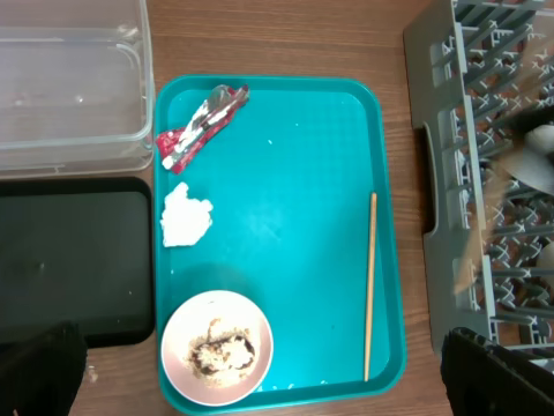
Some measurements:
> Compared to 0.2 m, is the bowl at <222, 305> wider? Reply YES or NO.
NO.
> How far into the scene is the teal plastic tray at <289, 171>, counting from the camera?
Around 19.6 in.
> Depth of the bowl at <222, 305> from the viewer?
Around 17.0 in.
